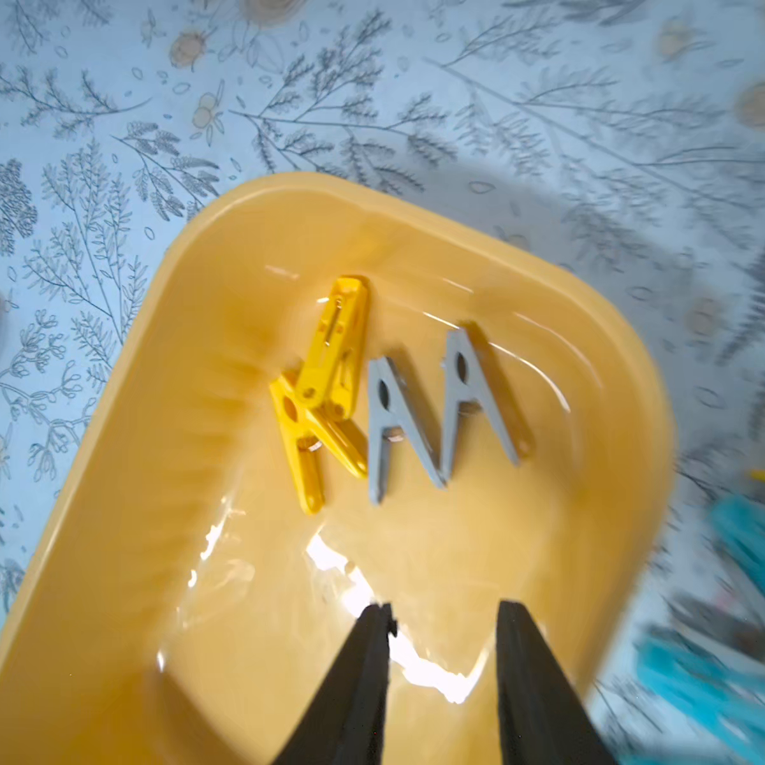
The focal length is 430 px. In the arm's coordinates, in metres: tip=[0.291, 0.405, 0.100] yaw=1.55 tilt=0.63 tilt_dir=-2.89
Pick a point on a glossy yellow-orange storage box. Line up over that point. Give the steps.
Glossy yellow-orange storage box: at (153, 463)
Spot straight below the gripper: (482, 546)
Error right in the image ≈ -0.119 m
Error up in the image ≈ 0.030 m
Image right, in the arm's axes = (cos(yaw), sin(yaw)) = (cos(1.55), sin(1.55)) = (0.021, 1.000)
Image up, in the arm's axes = (-sin(yaw), cos(yaw)) = (-1.000, 0.021)
Move = error right × image right + error up × image up = -0.119 × (0.021, 1.000) + 0.030 × (-1.000, 0.021) = (-0.032, -0.118) m
Goal = tip + move = (0.291, 0.405) + (-0.032, -0.118) = (0.259, 0.287) m
Distance to move = √((-0.032)² + (-0.118)²) = 0.122 m
Already lined up (within 0.02 m)? 0.122 ≥ 0.02, so no
